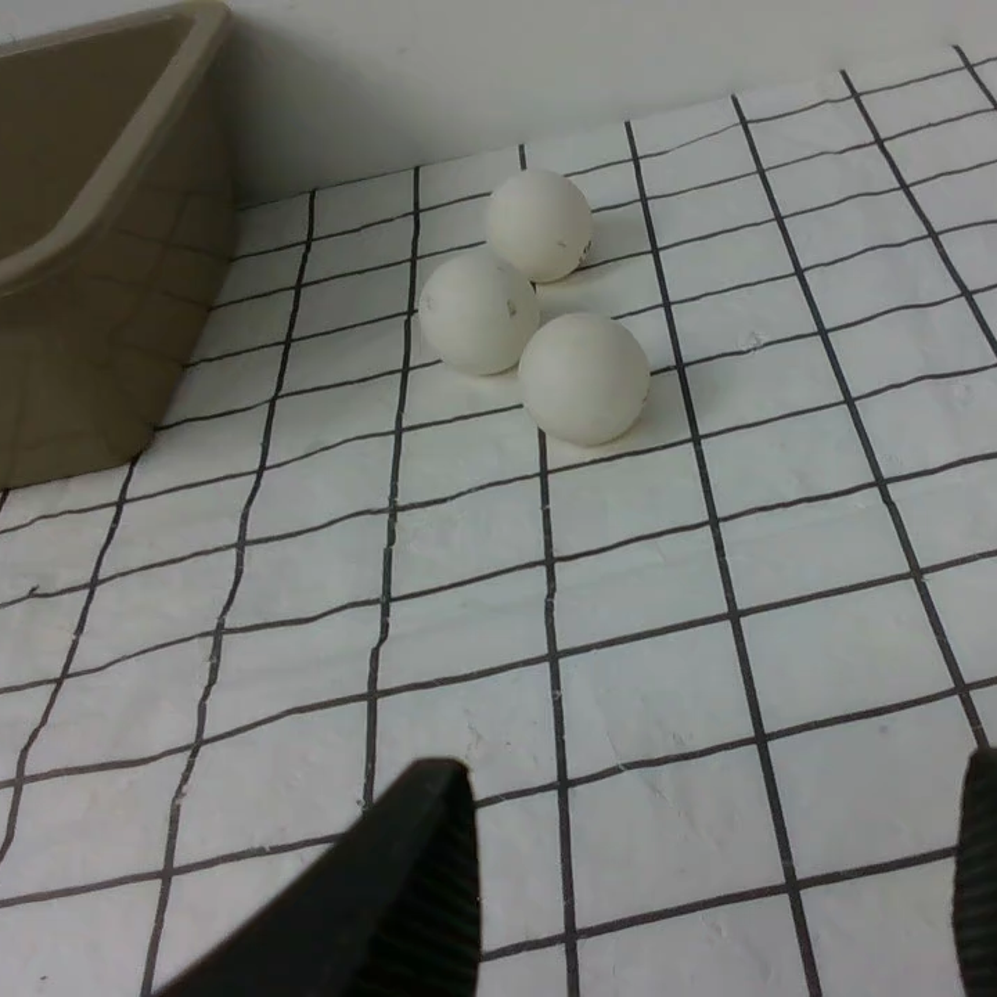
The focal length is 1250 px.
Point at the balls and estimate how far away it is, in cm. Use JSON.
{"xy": [586, 378], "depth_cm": 37.6}
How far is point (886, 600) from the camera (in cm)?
32.3
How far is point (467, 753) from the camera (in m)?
0.315
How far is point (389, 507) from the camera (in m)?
0.396
